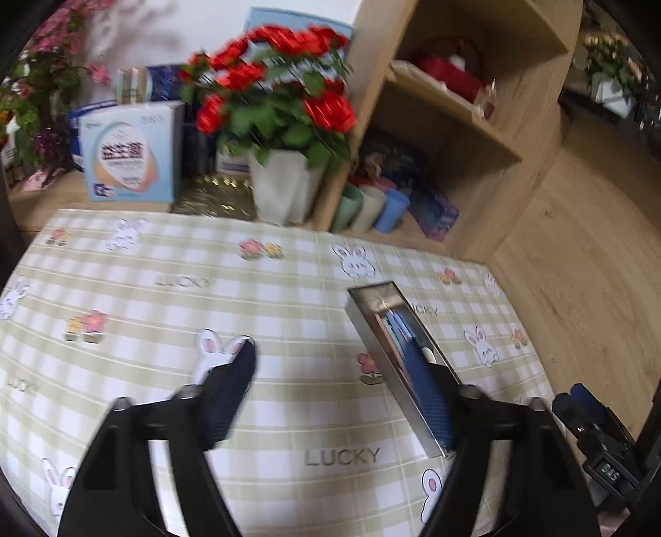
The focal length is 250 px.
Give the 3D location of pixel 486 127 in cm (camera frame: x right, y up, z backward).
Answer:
(32.2, 29.9, -38.0)

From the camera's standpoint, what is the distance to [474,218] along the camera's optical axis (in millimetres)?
612

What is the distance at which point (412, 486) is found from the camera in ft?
0.728

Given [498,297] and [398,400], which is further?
[498,297]

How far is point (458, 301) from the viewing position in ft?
1.686

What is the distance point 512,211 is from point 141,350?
2.774ft

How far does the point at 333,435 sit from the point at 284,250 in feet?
1.054

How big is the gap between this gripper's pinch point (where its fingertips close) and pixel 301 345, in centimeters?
21.6

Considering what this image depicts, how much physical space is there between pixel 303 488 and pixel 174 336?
0.794ft

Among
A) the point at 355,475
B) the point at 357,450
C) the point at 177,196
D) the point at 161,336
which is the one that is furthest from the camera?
the point at 177,196

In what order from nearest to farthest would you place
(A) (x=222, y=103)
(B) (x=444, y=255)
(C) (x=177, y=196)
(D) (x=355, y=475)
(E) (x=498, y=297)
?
1. (D) (x=355, y=475)
2. (A) (x=222, y=103)
3. (C) (x=177, y=196)
4. (E) (x=498, y=297)
5. (B) (x=444, y=255)

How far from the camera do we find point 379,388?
12.57 inches

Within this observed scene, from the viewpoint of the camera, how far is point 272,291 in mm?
384

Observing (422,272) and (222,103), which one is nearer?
(222,103)

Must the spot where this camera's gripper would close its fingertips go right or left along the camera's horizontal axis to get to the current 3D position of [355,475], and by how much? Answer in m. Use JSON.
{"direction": "right", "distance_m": 0.032}

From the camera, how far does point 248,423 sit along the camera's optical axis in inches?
9.44

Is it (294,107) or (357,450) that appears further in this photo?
(294,107)

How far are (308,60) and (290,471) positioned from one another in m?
0.511

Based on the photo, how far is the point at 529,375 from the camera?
1.348 ft

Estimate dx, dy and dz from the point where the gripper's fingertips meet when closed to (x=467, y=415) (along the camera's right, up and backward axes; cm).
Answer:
(4.9, -1.4, 6.1)

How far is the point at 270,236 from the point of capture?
1.567 feet

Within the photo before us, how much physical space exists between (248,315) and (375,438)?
0.237 meters

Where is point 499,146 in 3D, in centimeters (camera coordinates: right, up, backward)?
(45.6, 34.3, -50.2)

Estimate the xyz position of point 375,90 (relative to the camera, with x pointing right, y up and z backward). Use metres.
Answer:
(0.076, 0.300, -0.330)

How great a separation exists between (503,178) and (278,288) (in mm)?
604

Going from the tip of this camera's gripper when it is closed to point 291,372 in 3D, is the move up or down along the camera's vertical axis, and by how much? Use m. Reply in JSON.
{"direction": "down", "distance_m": 0.088}

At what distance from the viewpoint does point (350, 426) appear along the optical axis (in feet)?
0.887
